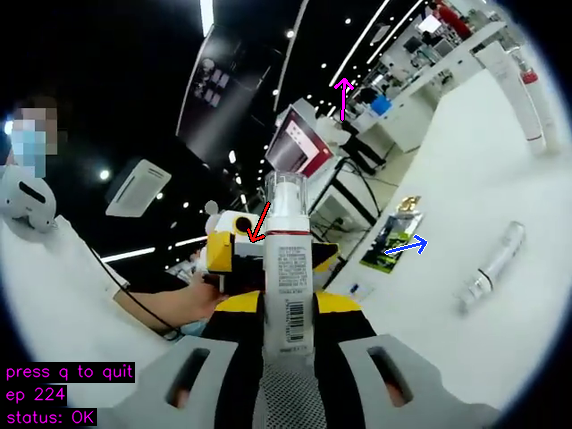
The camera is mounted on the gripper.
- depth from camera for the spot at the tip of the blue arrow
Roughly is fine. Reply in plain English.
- I'd say 0.3 metres.
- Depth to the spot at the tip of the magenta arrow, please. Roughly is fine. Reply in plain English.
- 4.5 metres.
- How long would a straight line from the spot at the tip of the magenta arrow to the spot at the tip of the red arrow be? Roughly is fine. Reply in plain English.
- Roughly 6.1 metres.
